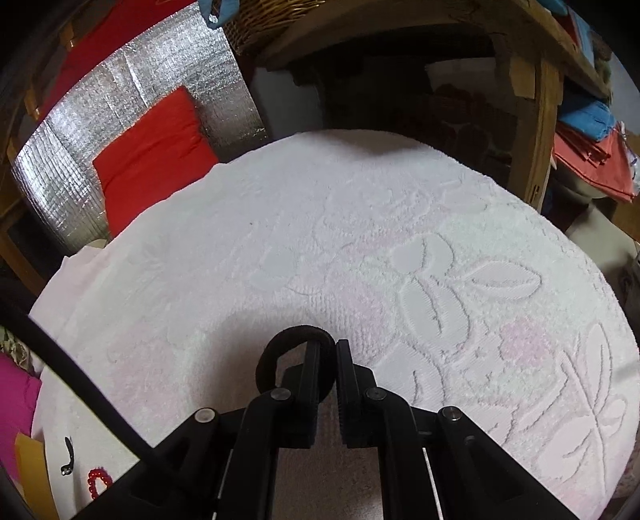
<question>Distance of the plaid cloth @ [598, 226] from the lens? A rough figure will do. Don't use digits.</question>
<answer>Not in the image</answer>
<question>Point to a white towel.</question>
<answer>[360, 223]</answer>
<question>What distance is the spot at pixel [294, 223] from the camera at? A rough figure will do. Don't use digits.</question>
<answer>Twenty-five centimetres</answer>
